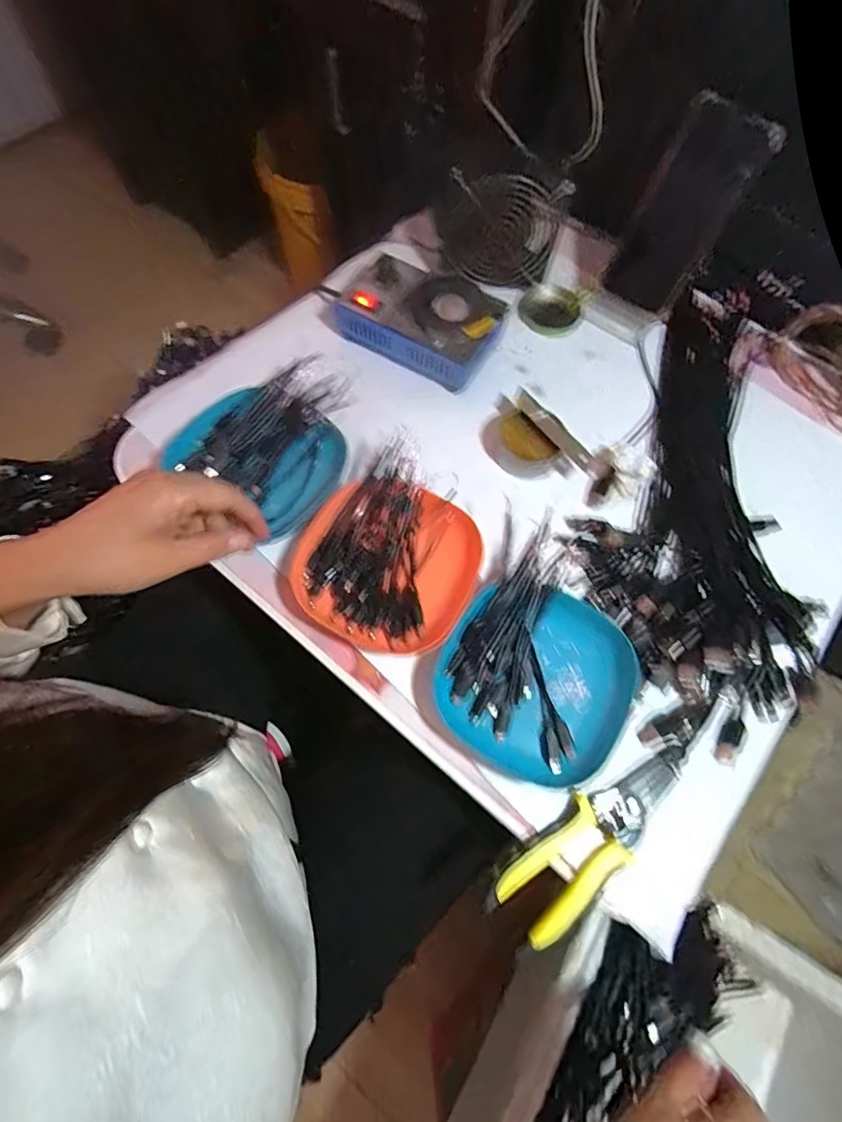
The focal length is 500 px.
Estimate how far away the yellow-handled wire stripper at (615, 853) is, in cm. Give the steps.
Edge pixels: (679, 777), (527, 936)
Physical size across the view ≈ 15.7 cm
Apparent size = √((679 - 527)² + (936 - 777)²) = 220 px
Distance = focal length × physical size / apparent size = 500 × 15.7 / 220 = 35.7 cm
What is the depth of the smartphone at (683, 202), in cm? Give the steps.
Edge pixels: (743, 107), (633, 307)
Physical size across the view ≈ 22.5 cm
Apparent size = √((743 - 633)² + (307 - 107)²) = 228 px
Distance = focal length × physical size / apparent size = 500 × 22.5 / 228 = 49.3 cm
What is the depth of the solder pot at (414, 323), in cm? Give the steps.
Edge pixels: (348, 283), (489, 354)
Physical size across the view ≈ 15.6 cm
Apparent size = √((489 - 348)² + (354 - 283)²) = 158 px
Distance = focal length × physical size / apparent size = 500 × 15.6 / 158 = 49.4 cm
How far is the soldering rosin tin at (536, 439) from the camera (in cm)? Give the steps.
Edge pixels: (500, 396), (587, 473)
Physical size across the view ≈ 10.9 cm
Apparent size = √((587 - 500)² + (473 - 396)²) = 116 px
Distance = focal length × physical size / apparent size = 500 × 10.9 / 116 = 47.0 cm
